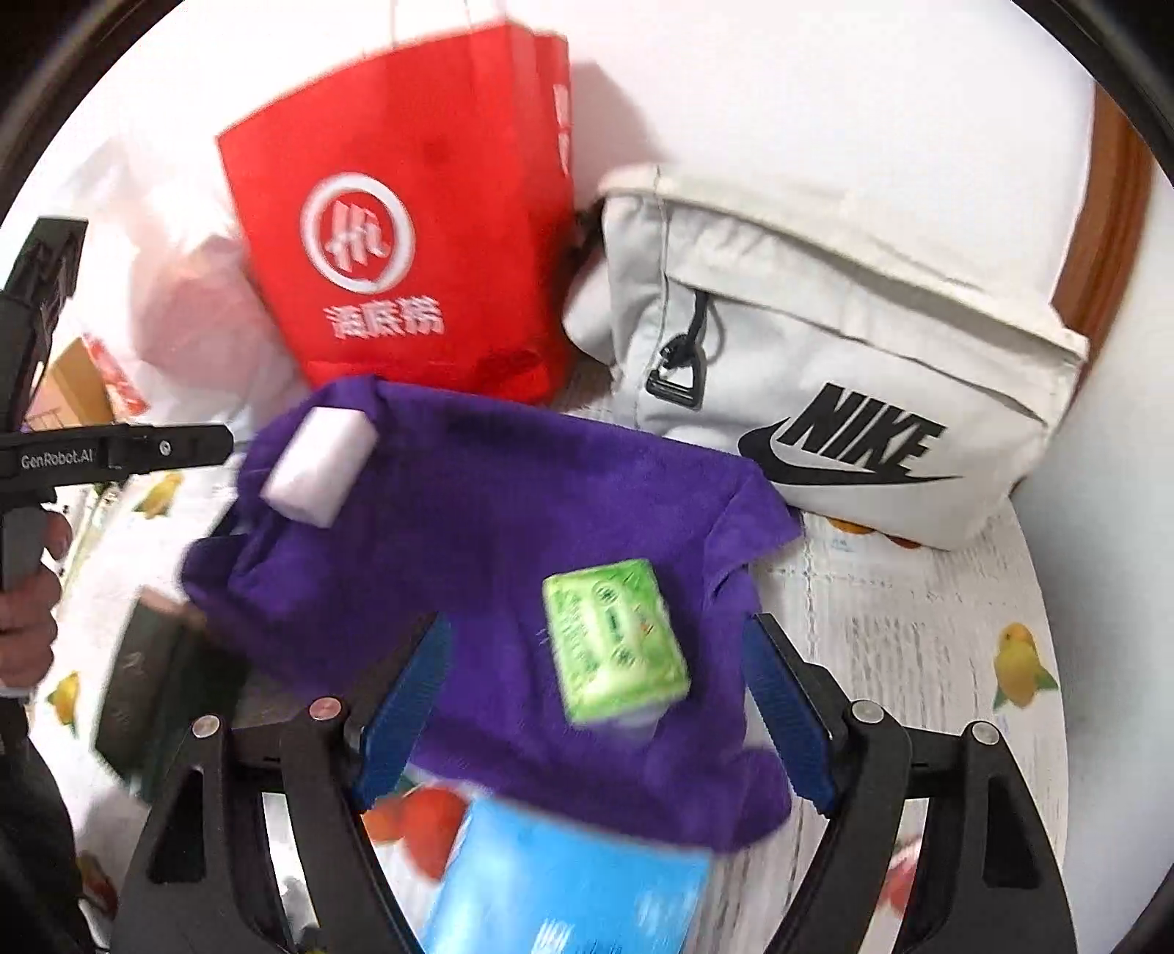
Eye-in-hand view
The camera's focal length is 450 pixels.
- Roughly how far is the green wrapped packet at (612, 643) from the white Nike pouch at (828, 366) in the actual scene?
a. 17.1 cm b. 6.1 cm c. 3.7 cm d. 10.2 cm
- a.
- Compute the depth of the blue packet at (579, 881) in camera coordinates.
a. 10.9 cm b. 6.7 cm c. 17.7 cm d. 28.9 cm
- a.
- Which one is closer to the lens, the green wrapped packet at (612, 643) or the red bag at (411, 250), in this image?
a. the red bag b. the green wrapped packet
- b.
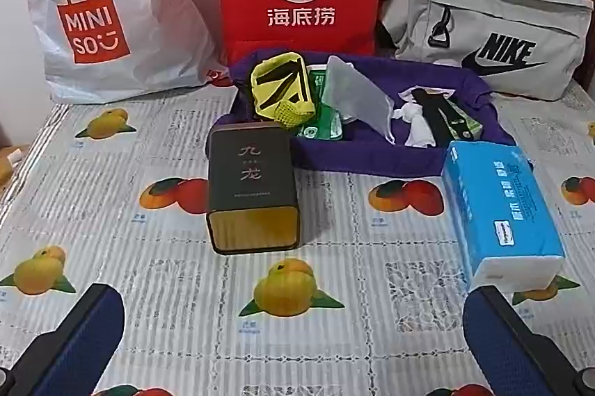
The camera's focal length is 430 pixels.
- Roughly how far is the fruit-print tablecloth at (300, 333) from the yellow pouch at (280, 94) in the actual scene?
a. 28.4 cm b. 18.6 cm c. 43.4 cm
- a.
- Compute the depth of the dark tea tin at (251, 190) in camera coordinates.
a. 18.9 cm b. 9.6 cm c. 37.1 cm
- c.
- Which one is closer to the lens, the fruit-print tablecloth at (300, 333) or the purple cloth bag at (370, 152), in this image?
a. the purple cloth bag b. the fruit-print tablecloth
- b.
